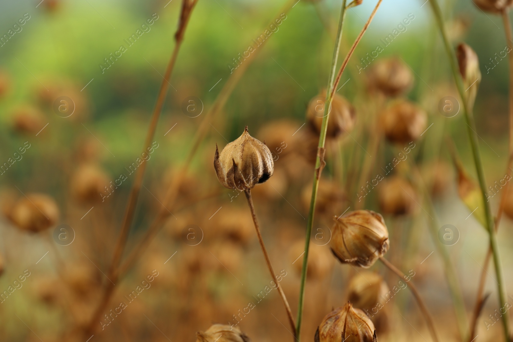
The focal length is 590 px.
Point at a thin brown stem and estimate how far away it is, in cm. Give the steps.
Pixel: (269, 260)
Opposite edges: (245, 189), (294, 338)
Size in the image = sqrt((294 - 245)^2 + (338 - 189)^2) = 157 px
Real size ≈ 1.8 cm
Depth = focal length * real size / size in the image = 590 * 1.8 / 157 = 6.8 cm
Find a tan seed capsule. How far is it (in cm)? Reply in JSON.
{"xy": [243, 163], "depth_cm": 7.2}
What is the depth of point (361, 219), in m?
0.076
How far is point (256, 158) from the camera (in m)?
0.073
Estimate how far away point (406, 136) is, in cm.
10.8
